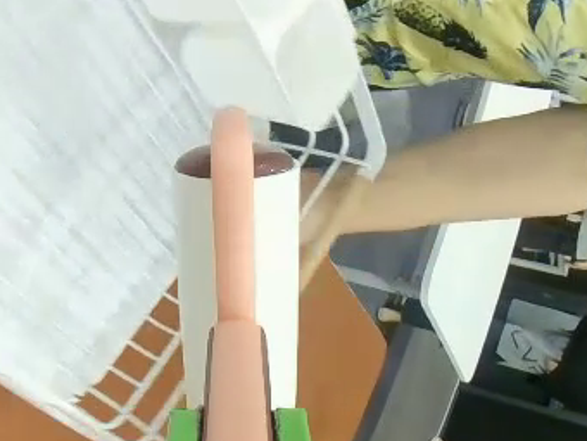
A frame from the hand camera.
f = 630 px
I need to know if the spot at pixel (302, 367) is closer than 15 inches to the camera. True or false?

False.

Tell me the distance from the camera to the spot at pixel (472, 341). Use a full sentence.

Seen from the camera, the spot at pixel (472, 341) lies at a depth of 60.5 inches.

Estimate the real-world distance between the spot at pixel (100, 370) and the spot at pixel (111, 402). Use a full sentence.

The Euclidean distance from the spot at pixel (100, 370) to the spot at pixel (111, 402) measures 1.3 inches.

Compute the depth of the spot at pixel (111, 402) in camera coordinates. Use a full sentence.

The range from the camera to the spot at pixel (111, 402) is 21.1 inches.

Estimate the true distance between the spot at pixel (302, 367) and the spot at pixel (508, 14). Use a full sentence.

The distance separating the spot at pixel (302, 367) and the spot at pixel (508, 14) is roughly 21.0 inches.

